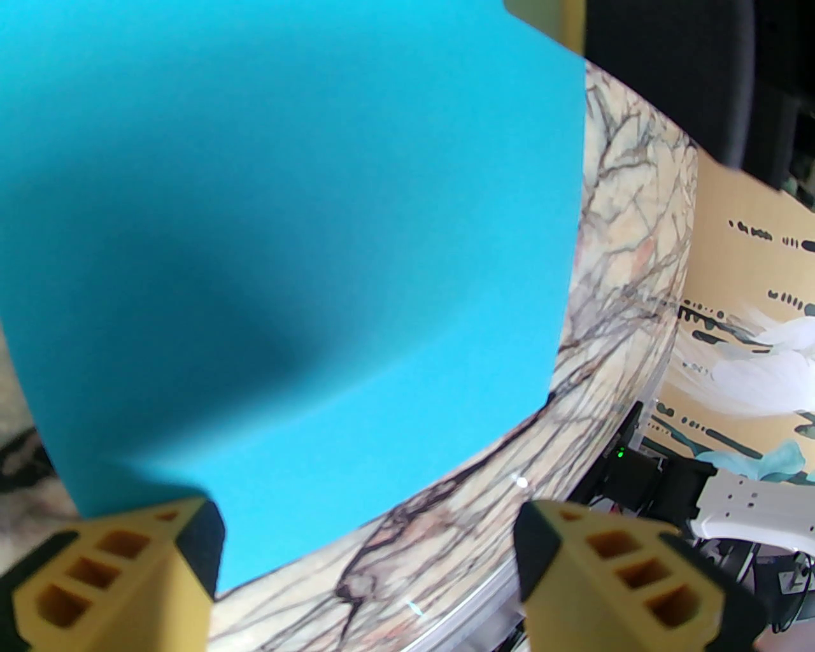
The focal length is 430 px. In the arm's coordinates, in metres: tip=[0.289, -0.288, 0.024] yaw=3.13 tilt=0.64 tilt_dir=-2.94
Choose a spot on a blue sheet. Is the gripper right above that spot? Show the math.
Blue sheet: at (287, 229)
Where the gripper would land: (306, 470)
Gap right in the image ~ -0.002 m
Gap up in the image ~ 0.061 m
Image right, in the arm's axes = (cos(yaw), sin(yaw)) = (cos(3.13), sin(3.13)) = (-1.000, 0.012)
Image up, in the arm's axes = (-sin(yaw), cos(yaw)) = (-0.012, -1.000)
Move = gap right * image right + gap up * image up = -0.002 * (-1.000, 0.012) + 0.061 * (-0.012, -1.000) = (0.001, -0.061) m
New position = tip + move = (0.289, -0.288) + (0.001, -0.061) = (0.290, -0.349) m
Length of the move = sqrt(0.001**2 + (-0.061)**2) = 0.061 m
Lined up (within 0.02 m)? 0.061 >= 0.02, so no
